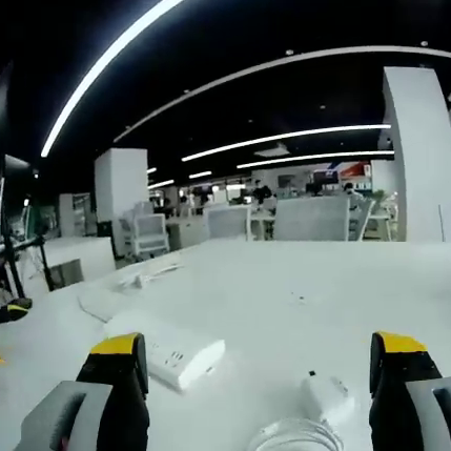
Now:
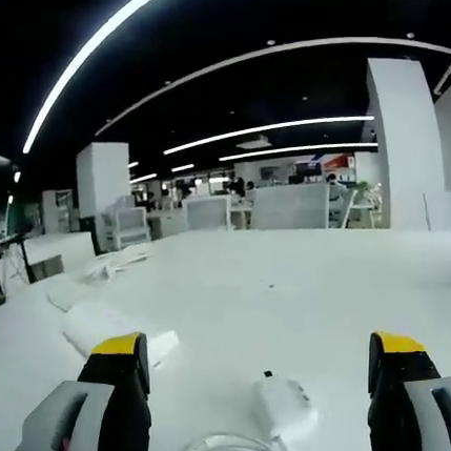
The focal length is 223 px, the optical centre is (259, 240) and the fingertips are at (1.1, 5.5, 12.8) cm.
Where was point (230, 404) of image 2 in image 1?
[280, 399]
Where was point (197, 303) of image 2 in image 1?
[235, 313]
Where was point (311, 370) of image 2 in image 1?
[346, 368]
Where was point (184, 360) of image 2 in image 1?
[233, 365]
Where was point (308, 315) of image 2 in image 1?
[337, 324]
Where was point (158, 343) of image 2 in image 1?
[207, 351]
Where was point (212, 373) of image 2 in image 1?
[261, 375]
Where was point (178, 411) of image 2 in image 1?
[234, 408]
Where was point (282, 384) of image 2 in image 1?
[326, 380]
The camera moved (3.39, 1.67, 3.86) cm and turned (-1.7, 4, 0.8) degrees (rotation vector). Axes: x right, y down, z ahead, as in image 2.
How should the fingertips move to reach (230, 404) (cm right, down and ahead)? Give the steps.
Same point in image 1: (280, 399)
Lens distortion: too large to triangulate
Depth ≈ 15.0 cm
Right of the camera ≈ -2.4 cm
Down from the camera ≈ 13.9 cm
Offset = (right, down, depth) − fingertips = (-2.4, 13.9, 15.0) − (1.1, 5.5, 12.8) = (-3.5, 8.4, 2.2) cm
If I closed now, would that point be between the fingertips? no
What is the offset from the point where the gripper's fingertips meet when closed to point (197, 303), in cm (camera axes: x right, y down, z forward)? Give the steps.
Same point in image 1: (235, 313)
Lens distortion: too large to triangulate
Depth ≈ 34.3 cm
Right of the camera ≈ -10.2 cm
Down from the camera ≈ 10.2 cm
Offset = (right, down, depth) − fingertips = (-10.2, 10.2, 34.3) − (1.1, 5.5, 12.8) = (-11.3, 4.7, 21.5) cm
If I closed now, would that point be between the fingertips? no
